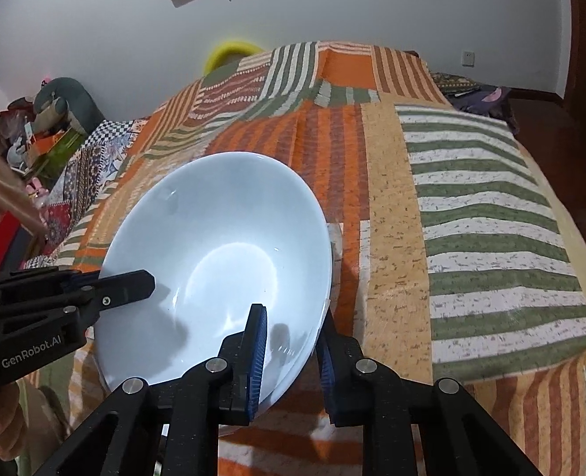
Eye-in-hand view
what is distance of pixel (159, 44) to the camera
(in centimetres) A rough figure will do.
The camera is separated from pixel (159, 44) by 103 centimetres.
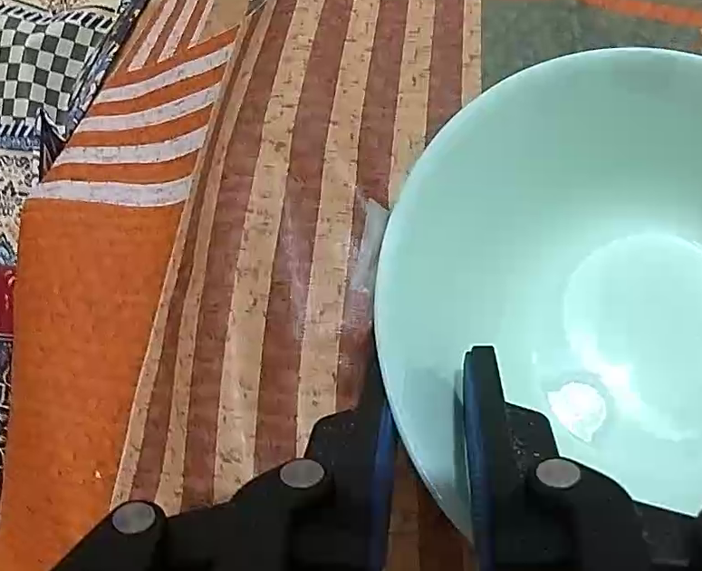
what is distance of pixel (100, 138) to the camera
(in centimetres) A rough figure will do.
The camera is separated from pixel (100, 138) by 26 centimetres.
